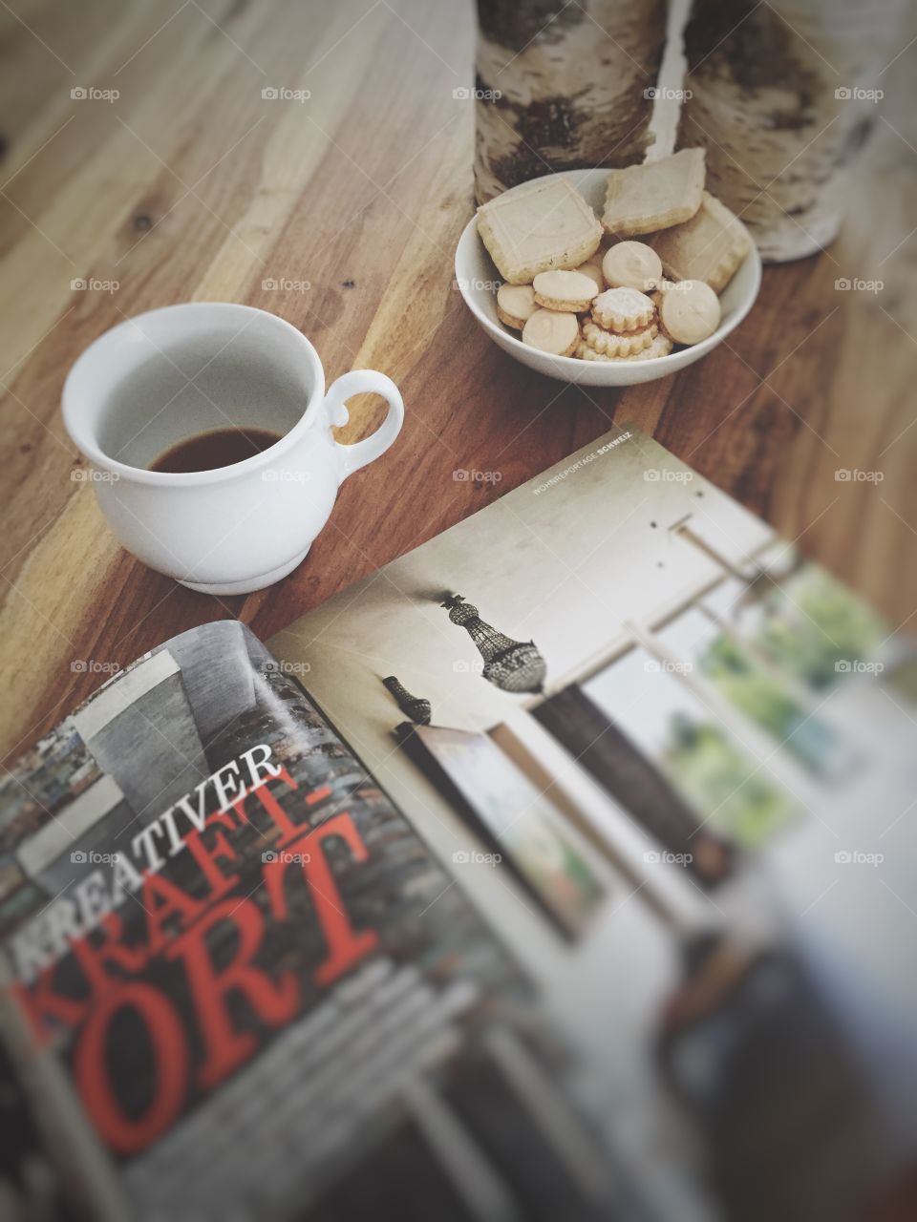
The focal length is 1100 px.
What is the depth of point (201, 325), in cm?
41.7
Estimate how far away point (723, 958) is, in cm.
35.9
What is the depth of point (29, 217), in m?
0.582
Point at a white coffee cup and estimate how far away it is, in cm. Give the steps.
Pixel: (206, 397)
Opposite edges: (74, 366), (334, 500)
Apparent span = sqrt((334 - 74)^2 + (500 - 366)^2) = 292 px
Real span ≈ 10.9 cm
Distance from the camera = focal length * real span / apparent span = 1100 * 10.9 / 292 = 41.1 cm
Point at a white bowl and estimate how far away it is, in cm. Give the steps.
Pixel: (589, 370)
Opposite edges: (459, 287), (732, 328)
Apparent span = sqrt((732 - 459)^2 + (328 - 287)^2) = 276 px
Real span ≈ 11.5 cm
Distance from the camera = focal length * real span / apparent span = 1100 * 11.5 / 276 = 45.8 cm
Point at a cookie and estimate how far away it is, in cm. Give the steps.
Pixel: (538, 229)
Opposite edges: (480, 239), (597, 221)
Apparent span = sqrt((597 - 480)^2 + (239 - 221)^2) = 118 px
Real span ≈ 5.0 cm
Distance from the camera = focal length * real span / apparent span = 1100 * 5.0 / 118 = 46.6 cm
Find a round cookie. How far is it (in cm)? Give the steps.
Pixel: (618, 340)
Opposite edges: (582, 340), (653, 339)
Apparent span = sqrt((653 - 582)^2 + (340 - 339)^2) = 71 px
Real span ≈ 2.9 cm
Distance from the camera = focal length * real span / apparent span = 1100 * 2.9 / 71 = 44.9 cm
